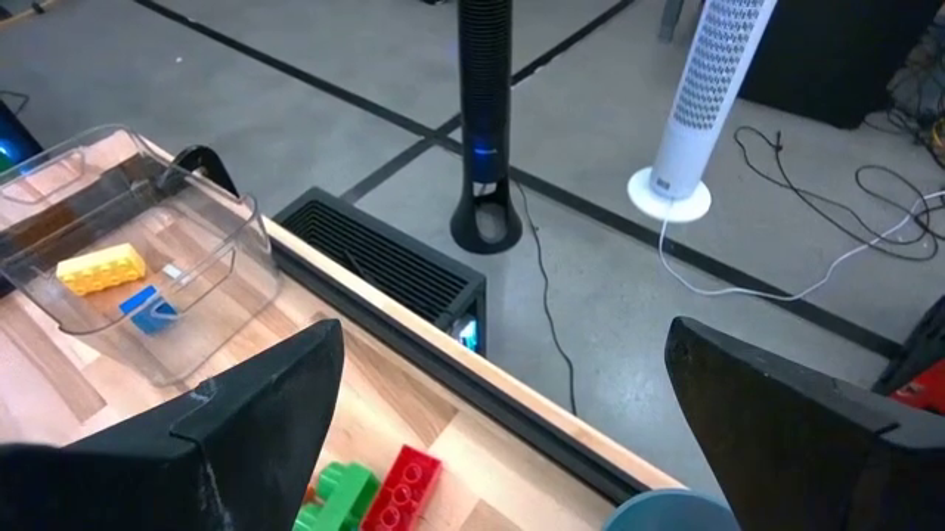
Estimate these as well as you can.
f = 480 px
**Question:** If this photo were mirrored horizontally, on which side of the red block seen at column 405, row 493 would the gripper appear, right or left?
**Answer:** left

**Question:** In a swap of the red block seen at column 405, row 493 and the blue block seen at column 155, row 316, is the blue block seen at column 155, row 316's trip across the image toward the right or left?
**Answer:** right

